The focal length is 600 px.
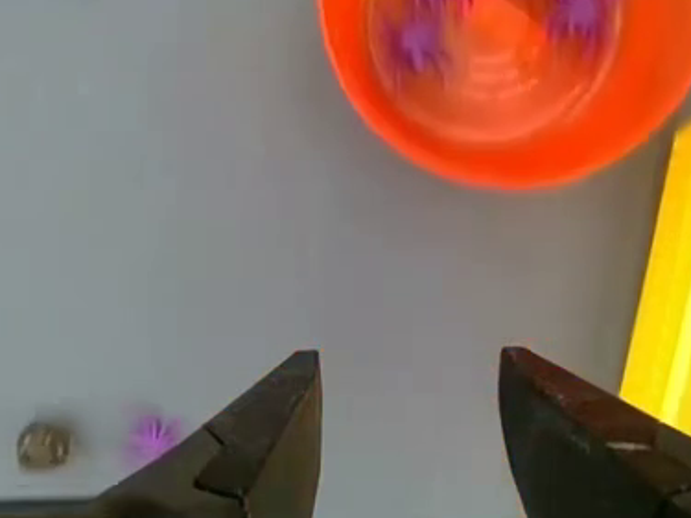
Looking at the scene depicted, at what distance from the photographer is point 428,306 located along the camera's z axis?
9.16 inches

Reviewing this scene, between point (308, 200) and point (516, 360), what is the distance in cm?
14.4

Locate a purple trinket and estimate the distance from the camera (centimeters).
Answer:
(148, 437), 24.2 centimeters

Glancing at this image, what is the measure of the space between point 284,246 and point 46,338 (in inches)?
4.08

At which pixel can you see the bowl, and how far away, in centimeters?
(520, 47), 21.8 centimeters

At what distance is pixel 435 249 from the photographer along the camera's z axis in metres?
0.230

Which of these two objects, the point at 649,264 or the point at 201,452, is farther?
the point at 649,264

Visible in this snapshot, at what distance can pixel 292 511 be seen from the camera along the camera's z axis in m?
0.078

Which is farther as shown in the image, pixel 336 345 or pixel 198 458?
pixel 336 345

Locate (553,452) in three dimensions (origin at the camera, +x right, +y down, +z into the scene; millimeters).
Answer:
(29, 27, 81)

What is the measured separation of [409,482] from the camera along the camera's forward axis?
24.1cm

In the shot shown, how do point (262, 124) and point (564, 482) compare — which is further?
point (262, 124)

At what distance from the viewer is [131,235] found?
233 mm

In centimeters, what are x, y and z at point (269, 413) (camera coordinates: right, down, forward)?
(-1.0, 2.0, 7.8)

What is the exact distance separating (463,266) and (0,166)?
0.598 ft

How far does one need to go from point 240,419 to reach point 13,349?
20.4 centimetres

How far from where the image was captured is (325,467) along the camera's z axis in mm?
241

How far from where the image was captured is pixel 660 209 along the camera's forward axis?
0.222 meters

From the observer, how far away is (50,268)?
236 mm
